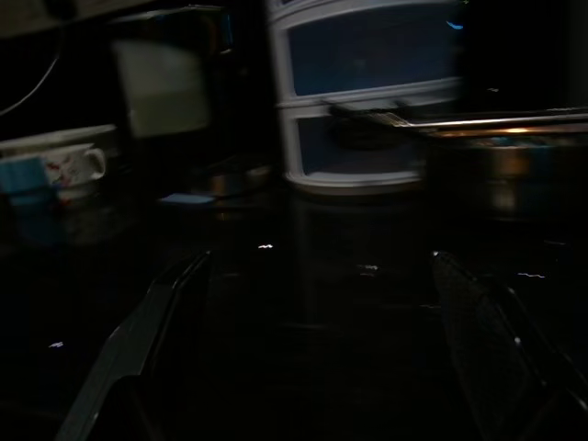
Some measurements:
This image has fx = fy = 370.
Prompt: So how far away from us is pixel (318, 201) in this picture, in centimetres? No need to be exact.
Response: 43 centimetres.

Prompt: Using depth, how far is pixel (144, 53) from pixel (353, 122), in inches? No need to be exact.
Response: 13 inches.

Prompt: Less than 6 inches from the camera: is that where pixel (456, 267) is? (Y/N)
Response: Y.

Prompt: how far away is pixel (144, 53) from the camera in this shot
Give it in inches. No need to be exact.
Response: 20 inches.

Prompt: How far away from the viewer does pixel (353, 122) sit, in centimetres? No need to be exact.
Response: 34 centimetres.

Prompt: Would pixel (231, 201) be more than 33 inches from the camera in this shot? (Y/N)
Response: N.

